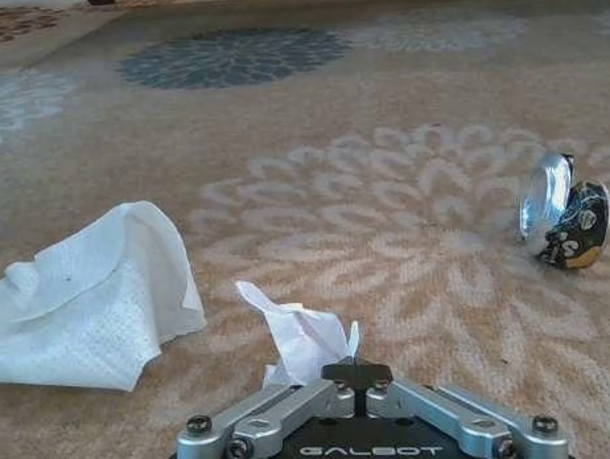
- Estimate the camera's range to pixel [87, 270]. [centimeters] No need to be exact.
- 32 cm
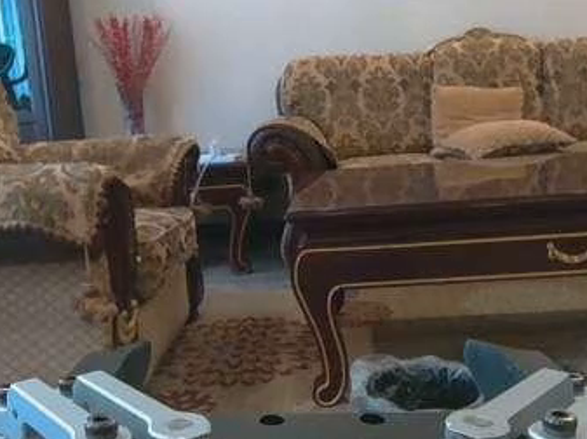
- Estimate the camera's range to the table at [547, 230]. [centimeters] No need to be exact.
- 165 cm
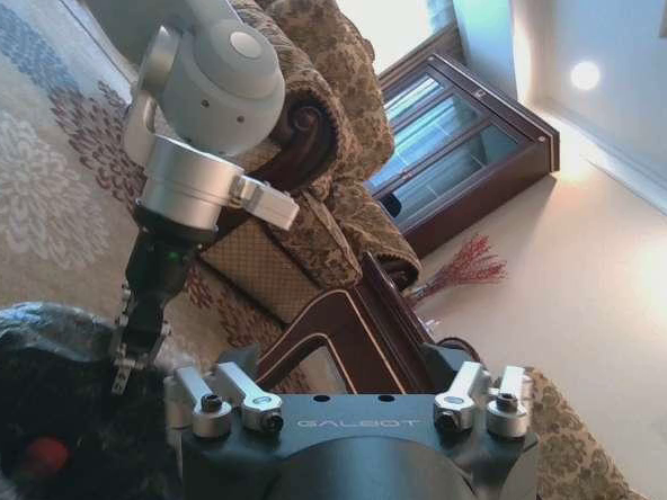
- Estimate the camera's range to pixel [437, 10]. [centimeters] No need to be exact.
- 400 cm
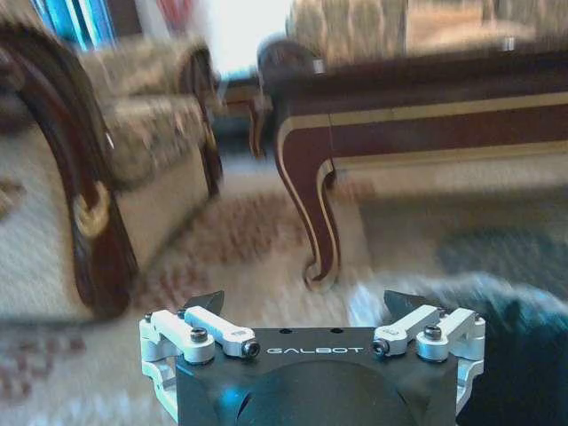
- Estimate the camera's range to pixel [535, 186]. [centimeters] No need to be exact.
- 130 cm
